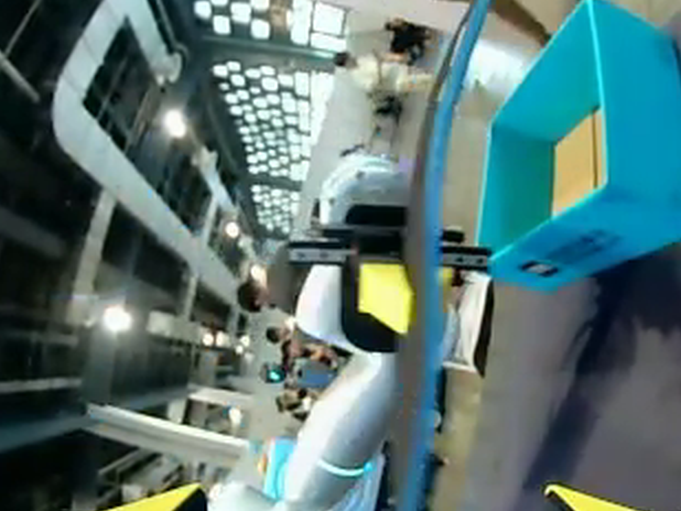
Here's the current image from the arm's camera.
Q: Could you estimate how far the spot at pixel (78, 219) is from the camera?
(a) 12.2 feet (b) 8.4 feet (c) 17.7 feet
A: c
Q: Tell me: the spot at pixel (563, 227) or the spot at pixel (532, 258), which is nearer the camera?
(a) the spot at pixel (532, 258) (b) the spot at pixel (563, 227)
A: b
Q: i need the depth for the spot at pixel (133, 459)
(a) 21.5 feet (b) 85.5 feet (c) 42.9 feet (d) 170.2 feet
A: a
